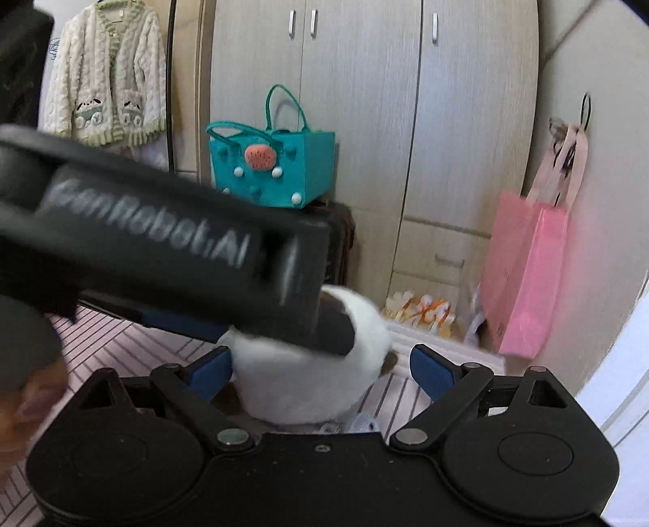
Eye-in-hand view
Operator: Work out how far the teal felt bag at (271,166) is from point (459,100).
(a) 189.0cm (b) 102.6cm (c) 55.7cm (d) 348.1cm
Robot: c
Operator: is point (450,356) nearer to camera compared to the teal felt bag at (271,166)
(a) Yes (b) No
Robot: a
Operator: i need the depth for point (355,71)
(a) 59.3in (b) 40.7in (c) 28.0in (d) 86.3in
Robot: c
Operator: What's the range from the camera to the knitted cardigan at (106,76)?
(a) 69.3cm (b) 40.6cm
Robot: a
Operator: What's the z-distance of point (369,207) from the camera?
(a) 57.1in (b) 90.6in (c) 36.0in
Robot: c
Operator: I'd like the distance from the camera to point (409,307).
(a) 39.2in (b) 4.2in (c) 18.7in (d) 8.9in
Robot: a
